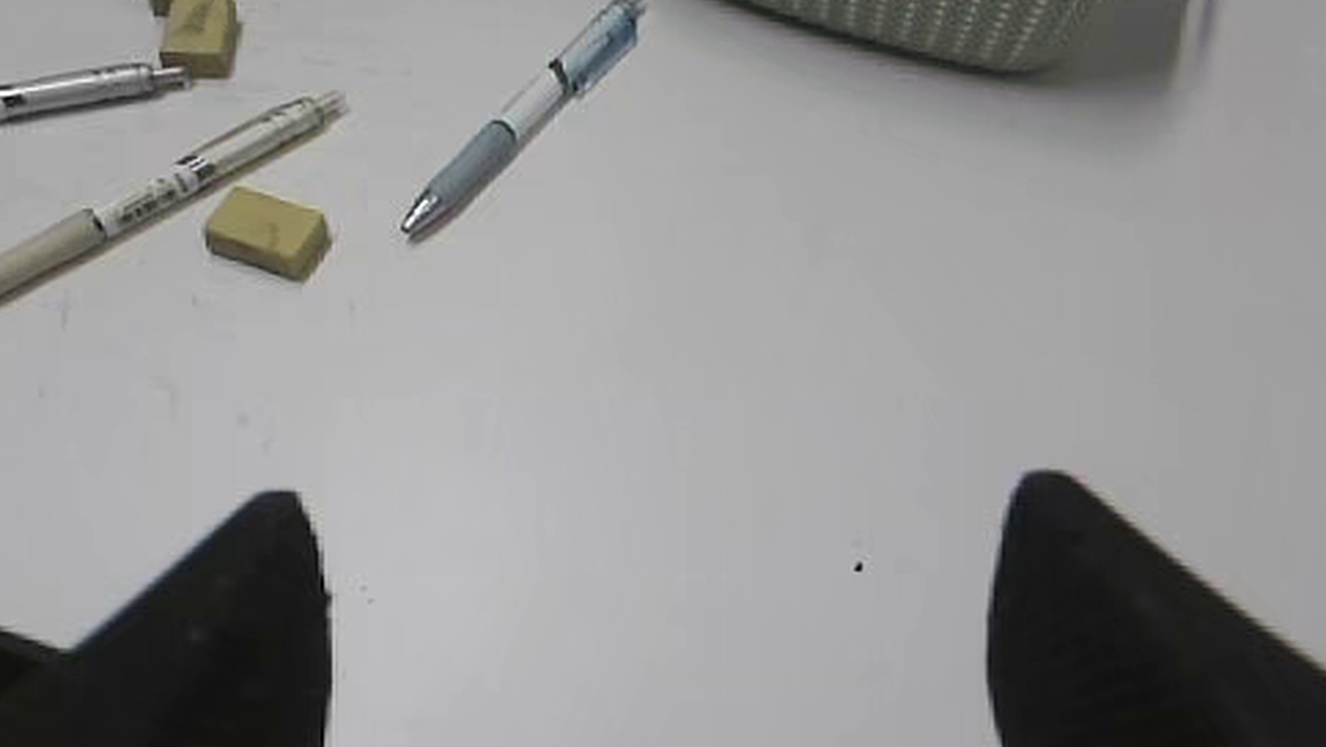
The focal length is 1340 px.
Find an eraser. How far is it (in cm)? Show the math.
Position in the image: (270, 232)
Edge pixels: (212, 215), (325, 251)
Span in the image = √((325 − 212)² + (251 − 215)²) = 119 px
True span ≈ 3.6 cm
Distance from the camera = focal length × true span / span in the image = 1340 × 3.6 / 119 = 40.5 cm
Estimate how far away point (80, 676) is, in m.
0.086
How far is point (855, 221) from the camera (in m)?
0.460
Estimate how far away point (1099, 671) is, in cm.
9.7
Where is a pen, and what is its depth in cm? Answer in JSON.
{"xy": [300, 119], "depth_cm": 46.1}
